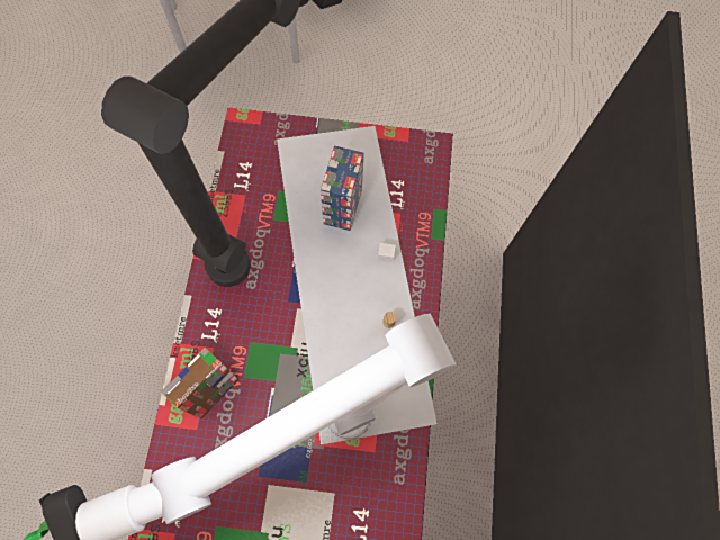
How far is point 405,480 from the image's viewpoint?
109.7 centimetres

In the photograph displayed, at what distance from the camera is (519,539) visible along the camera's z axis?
1.429 meters

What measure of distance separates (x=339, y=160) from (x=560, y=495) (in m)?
0.795

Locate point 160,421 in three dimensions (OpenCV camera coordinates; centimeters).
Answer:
(-37.6, 28.5, 112.3)

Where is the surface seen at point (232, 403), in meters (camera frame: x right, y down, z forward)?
(-0.244, 0.254, 1.137)

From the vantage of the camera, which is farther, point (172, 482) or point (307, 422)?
point (172, 482)

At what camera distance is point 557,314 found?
1.347m

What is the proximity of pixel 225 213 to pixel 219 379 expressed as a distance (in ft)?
1.274

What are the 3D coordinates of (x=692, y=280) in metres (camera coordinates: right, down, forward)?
(0.454, 0.015, 0.814)

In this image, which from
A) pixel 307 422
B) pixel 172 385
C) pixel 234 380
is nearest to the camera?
pixel 307 422

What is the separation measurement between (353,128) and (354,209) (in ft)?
0.722

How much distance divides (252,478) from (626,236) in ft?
2.599

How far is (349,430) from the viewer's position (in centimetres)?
98.9

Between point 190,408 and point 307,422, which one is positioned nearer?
point 307,422

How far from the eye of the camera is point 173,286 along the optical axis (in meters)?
1.923

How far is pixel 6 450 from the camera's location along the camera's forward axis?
1.741 meters

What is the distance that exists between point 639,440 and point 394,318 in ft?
1.545

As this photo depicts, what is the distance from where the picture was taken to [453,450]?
1.770m

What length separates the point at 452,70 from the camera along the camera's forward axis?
2.235m

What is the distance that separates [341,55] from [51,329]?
4.561 feet

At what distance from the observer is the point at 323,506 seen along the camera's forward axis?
1079mm

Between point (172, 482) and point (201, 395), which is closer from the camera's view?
point (172, 482)

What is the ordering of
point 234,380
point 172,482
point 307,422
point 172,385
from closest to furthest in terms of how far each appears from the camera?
1. point 307,422
2. point 172,482
3. point 172,385
4. point 234,380
